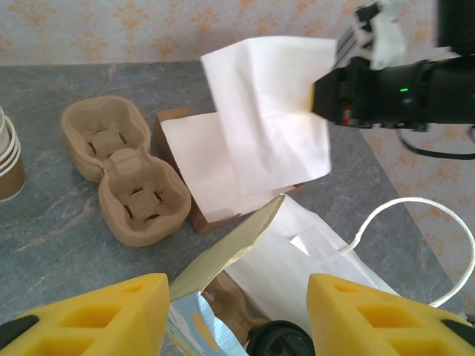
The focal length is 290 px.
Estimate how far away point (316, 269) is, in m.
0.285
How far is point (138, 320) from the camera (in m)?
0.067
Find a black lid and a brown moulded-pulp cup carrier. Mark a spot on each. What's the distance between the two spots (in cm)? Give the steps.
Black lid: at (279, 337), depth ≈ 32.5 cm
Brown moulded-pulp cup carrier: at (144, 196), depth ≈ 41.8 cm
Offset across the image ≈ 23.5 cm
Depth offset = 41.8 − 32.5 = 9.3 cm
Distance = √(offset across the image² + depth offset²) = √(23.5² + 9.3²) = 25.3 cm
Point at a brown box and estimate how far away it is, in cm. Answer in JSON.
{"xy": [202, 225], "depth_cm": 45.1}
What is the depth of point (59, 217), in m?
0.414
